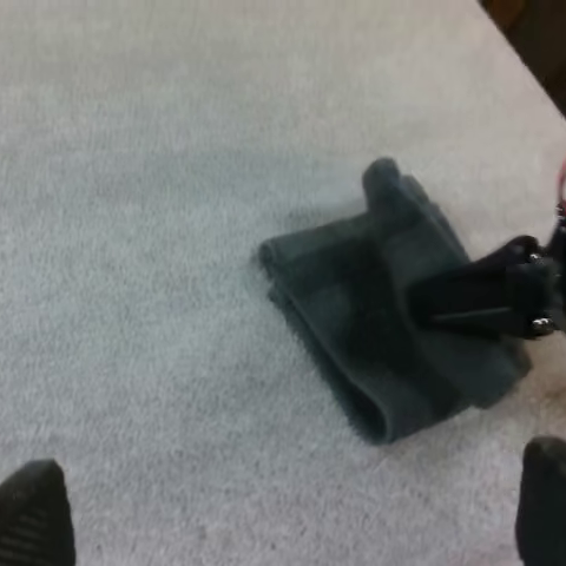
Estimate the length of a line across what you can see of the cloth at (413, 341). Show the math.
Actual size ≈ 14.3 cm
Edge pixels: (335, 223), (458, 410)
Size in pixels = √((458 − 335)² + (410 − 223)²) = 224 px
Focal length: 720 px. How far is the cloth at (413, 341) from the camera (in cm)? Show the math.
Depth = focal length × actual size / size in pixels = 720 × 14.3 / 224 = 46.0 cm
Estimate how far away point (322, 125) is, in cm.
53.1
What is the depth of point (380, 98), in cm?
57.0
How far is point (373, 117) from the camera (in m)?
0.556
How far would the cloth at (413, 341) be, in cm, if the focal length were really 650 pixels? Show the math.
Depth = focal length × actual size / size in pixels = 650 × 14.3 / 224 = 41.5 cm
